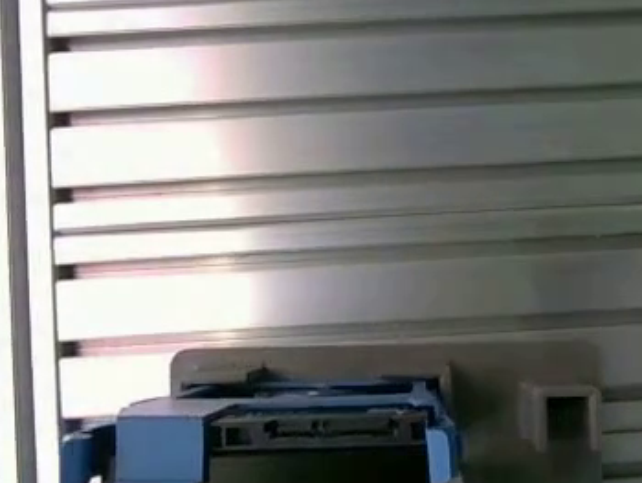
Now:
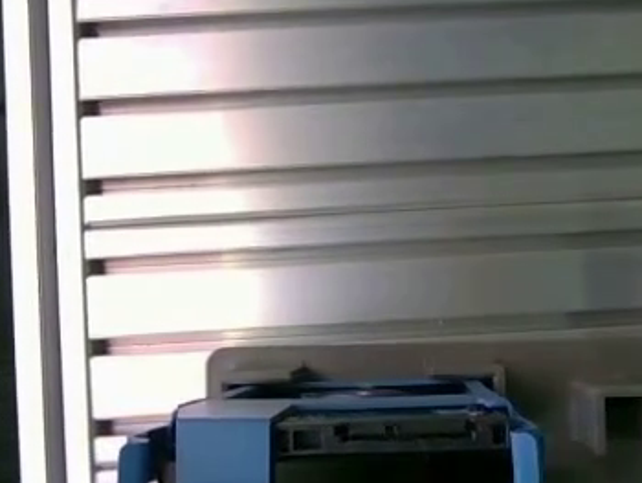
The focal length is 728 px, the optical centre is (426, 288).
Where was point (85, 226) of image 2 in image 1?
[55, 233]
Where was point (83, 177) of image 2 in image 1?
[53, 185]
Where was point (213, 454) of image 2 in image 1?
[151, 450]
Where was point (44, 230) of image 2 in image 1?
[16, 237]
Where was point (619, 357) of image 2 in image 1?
[566, 358]
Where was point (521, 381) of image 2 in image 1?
[471, 381]
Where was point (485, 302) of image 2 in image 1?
[438, 305]
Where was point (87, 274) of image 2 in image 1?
[56, 279]
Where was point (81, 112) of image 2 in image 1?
[52, 124]
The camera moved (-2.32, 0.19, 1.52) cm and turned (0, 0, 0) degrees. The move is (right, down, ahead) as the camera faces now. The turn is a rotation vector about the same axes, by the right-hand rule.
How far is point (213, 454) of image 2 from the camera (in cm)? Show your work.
Match in image 1: (151, 450)
Lens distortion: small
With the camera's turn undone = (151, 450) rotated by (0, 0, 0) degrees = (151, 450)
Shift in x = 151 − 213 = -62 px
Pixels from centre = 151 − 426 = -275 px
Depth = (focal length × move right − pixels from centre × move ahead) ÷ shift = (728 × (-2.32) − (-275) × 1.52) ÷ (-62) = (-1688.96 − (-418)) ÷ (-62) = -1270.96 ÷ (-62) = 20.5 cm
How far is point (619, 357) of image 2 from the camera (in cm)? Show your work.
Match in image 1: (566, 358)
Lens distortion: small
With the camera's turn undone = (566, 358) rotated by (0, 0, 0) degrees = (566, 358)
Shift in x = 566 − 619 = -53 px
Pixels from centre = 566 − 426 = 140 px
Depth = (focal length × move right − pixels from centre × move ahead) ÷ shift = (728 × (-2.32) − 140 × 1.52) ÷ (-53) = (-1688.96 − 212.8) ÷ (-53) = -1901.76 ÷ (-53) = 35.9 cm
